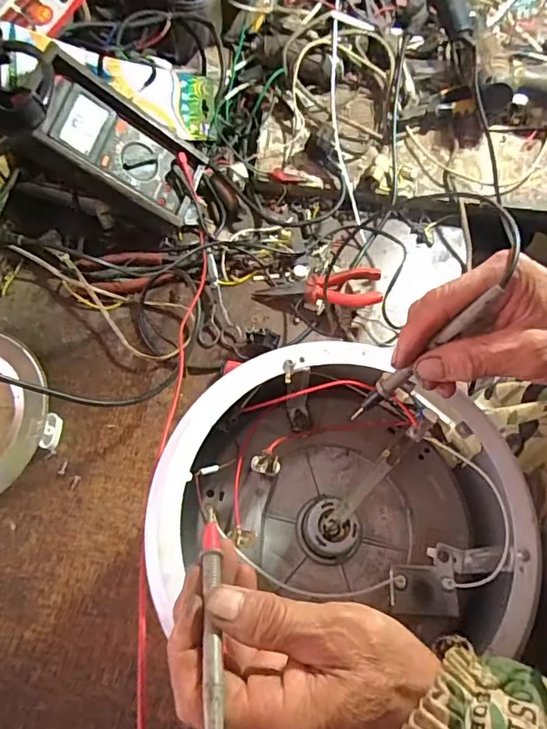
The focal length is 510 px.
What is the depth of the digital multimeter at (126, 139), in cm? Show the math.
Opposite edges: (50, 45), (195, 224)
True span ≈ 25.8 cm
Apparent span = √((195 - 50)² + (224 - 45)²) = 230 px
Depth = focal length · true span / apparent span = 510 · 25.8 / 230 = 57.2 cm
